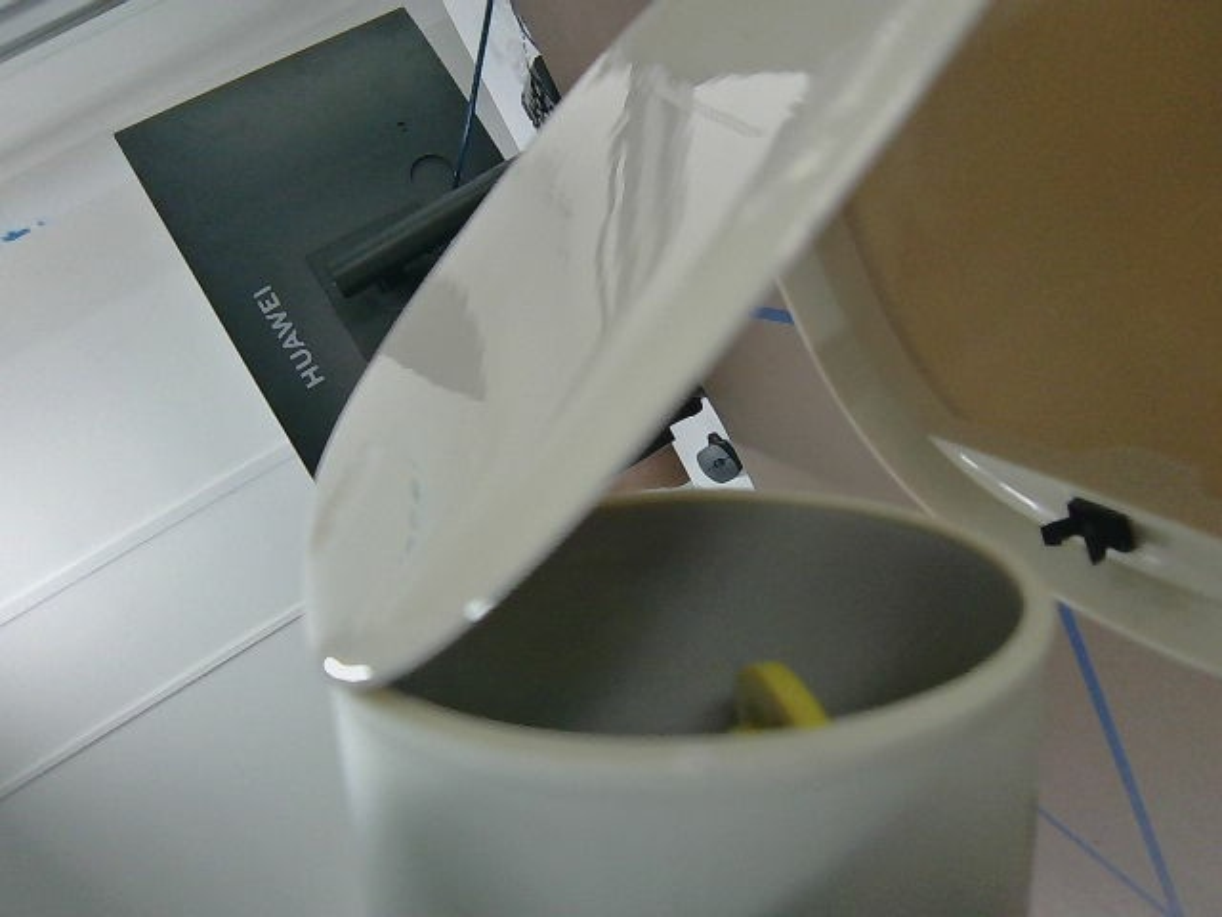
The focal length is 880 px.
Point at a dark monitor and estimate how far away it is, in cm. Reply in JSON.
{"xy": [287, 287], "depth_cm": 83.9}
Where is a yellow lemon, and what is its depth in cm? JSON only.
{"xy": [778, 696], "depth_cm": 12.7}
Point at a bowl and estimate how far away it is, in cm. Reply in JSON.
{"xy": [631, 287], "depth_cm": 9.3}
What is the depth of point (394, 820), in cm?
8.6
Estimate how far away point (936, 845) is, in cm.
8.0
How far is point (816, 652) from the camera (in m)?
0.14
